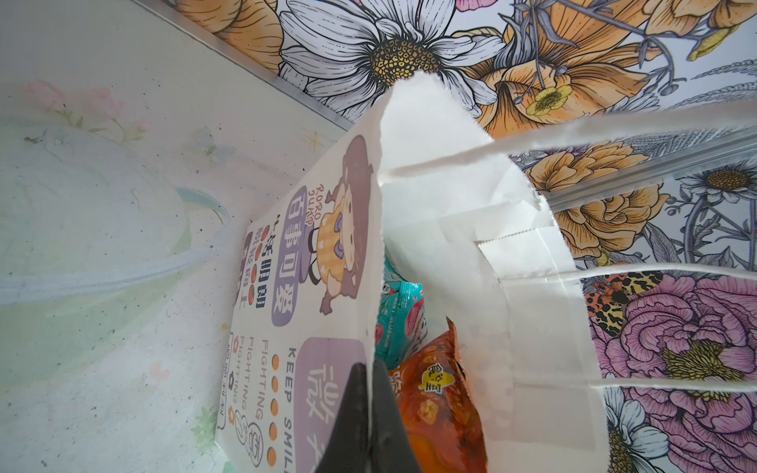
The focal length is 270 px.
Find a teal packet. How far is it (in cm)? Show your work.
Position in the image: (400, 308)
Edges: (393, 368), (405, 280)
Span in the image = sqrt((405 - 393)^2 + (368 - 280)^2) = 89 px
Physical span: about 7.1 cm
Depth = focal length * physical span / span in the image = 270 * 7.1 / 89 = 21.5 cm
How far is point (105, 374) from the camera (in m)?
0.212
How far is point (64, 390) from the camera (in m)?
0.197
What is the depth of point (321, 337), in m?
0.128
